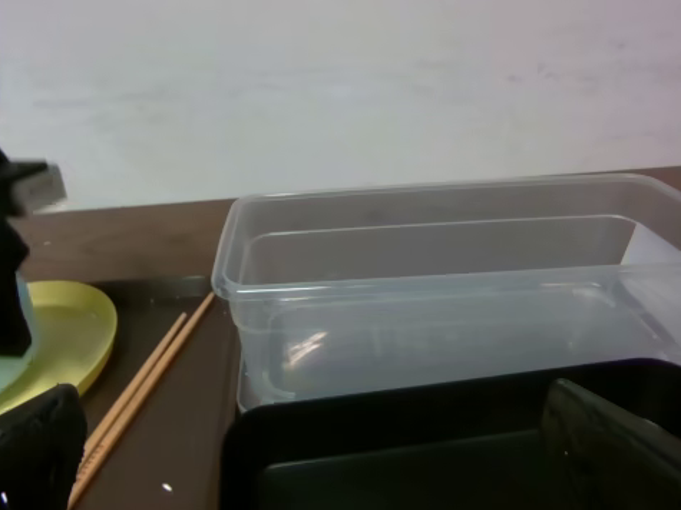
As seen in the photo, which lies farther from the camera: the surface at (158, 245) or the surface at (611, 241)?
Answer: I think the surface at (158, 245).
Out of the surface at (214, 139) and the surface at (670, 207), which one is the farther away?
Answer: Farther: the surface at (214, 139)
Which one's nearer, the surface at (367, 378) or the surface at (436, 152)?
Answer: The surface at (367, 378) is closer to the camera.
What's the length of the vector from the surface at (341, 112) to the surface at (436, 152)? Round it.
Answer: I'd say 5 inches.
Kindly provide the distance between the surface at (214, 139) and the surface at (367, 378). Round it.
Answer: Around 15 inches.
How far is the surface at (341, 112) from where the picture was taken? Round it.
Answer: It's about 22 inches away.
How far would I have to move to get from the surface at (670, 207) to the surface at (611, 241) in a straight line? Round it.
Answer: About 2 inches.
